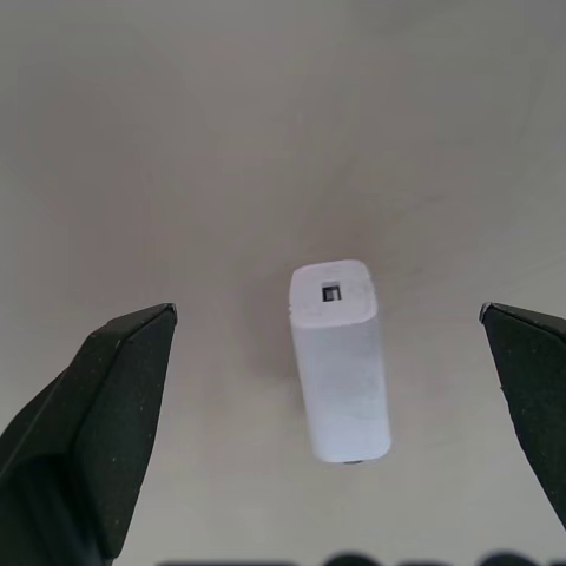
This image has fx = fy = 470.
> Could you tell me whether the small white boxy plastic charger at x=340, y=360 would fit into a gap 30 mm wide? Write 1 for yes and 0 for no.
1
> Give an estimate of the overall length of the small white boxy plastic charger at x=340, y=360.
51 mm
> Distance of the small white boxy plastic charger at x=340, y=360 from the lens?
107 mm
